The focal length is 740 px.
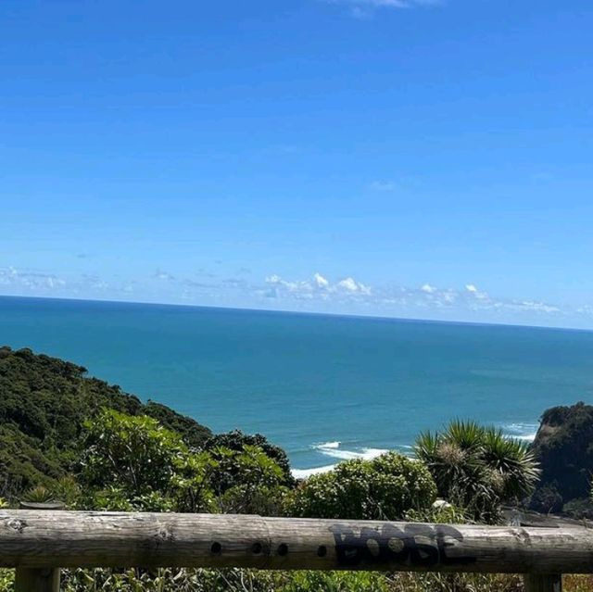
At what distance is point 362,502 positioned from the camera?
914 cm

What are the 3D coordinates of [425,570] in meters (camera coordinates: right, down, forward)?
(0.54, 1.14, 3.08)

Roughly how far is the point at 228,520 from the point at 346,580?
5.39 feet

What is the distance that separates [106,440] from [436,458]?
23.6 ft

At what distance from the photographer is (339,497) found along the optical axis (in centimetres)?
916

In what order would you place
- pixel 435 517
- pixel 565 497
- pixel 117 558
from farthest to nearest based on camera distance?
1. pixel 565 497
2. pixel 435 517
3. pixel 117 558

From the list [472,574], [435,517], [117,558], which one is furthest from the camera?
[435,517]

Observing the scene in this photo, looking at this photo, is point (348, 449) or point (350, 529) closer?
point (350, 529)

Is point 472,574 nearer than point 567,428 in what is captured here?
Yes

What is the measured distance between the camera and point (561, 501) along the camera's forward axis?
136 feet

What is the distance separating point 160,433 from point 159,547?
15.0 feet

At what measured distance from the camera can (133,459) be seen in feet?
23.5

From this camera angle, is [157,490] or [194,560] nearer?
[194,560]

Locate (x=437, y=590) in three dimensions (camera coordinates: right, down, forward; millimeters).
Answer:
(905, 1888, 4770)

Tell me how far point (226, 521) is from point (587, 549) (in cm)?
156

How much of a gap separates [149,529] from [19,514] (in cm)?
47

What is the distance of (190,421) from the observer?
34.3 m

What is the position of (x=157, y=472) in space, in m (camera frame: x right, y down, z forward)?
(-1.33, 1.70, 7.17)

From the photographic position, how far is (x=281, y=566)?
2908 mm

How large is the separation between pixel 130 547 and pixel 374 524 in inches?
39.7

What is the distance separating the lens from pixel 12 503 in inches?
309

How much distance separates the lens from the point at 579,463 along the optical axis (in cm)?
4541

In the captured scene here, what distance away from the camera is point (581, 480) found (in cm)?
4356
